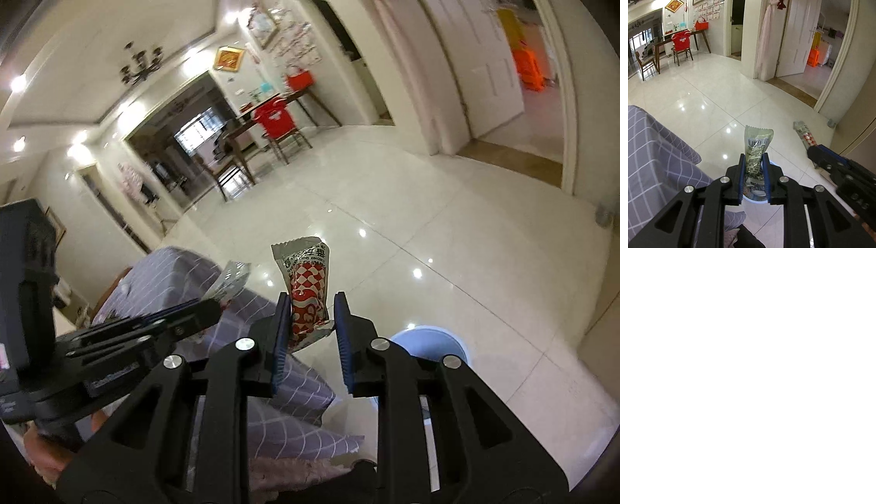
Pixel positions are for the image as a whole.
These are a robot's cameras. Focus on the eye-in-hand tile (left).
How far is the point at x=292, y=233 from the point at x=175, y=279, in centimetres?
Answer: 130.3 centimetres
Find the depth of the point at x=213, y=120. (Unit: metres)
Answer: 4.193 metres
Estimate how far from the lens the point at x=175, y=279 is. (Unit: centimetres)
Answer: 30.3 centimetres
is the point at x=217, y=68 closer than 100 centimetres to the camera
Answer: No
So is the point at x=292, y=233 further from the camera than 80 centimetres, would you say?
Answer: Yes
